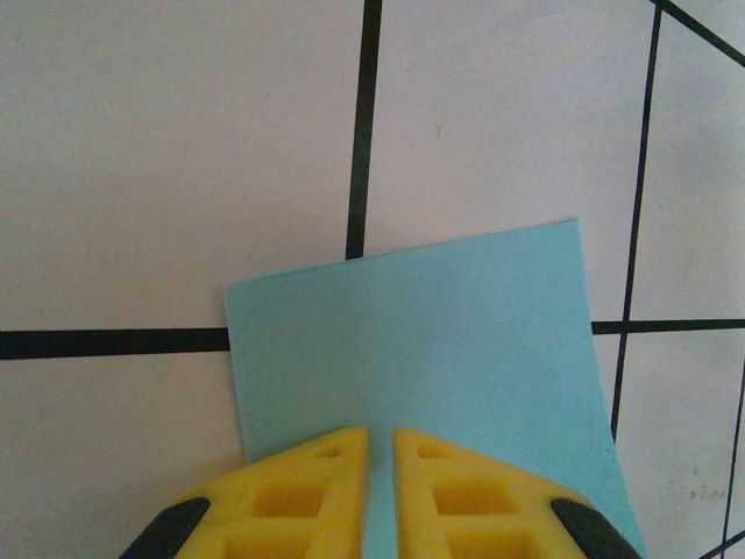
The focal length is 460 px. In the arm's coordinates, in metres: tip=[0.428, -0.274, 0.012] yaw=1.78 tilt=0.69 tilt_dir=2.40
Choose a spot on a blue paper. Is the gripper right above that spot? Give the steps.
Blue paper: pixel (459, 340)
Spot straight below the gripper: (370, 445)
Offset right in the image: about 0.024 m
Offset up in the image: about 0.020 m
Image right, in the arm's axes = (cos(yaw), sin(yaw)) = (cos(1.78), sin(1.78)) = (-0.208, 0.978)
Image up, in the arm's axes = (-sin(yaw), cos(yaw)) = (-0.978, -0.208)
Move = offset right * image right + offset up * image up = 0.024 * (-0.208, 0.978) + 0.020 * (-0.978, -0.208) = (-0.025, 0.019) m
Goal = tip + move = (0.428, -0.274) + (-0.025, 0.019) = (0.403, -0.255) m
Distance to move = sqrt((-0.025)^2 + 0.019^2) = 0.031 m
Lined up (within 0.02 m)? 0.031 >= 0.02, so no
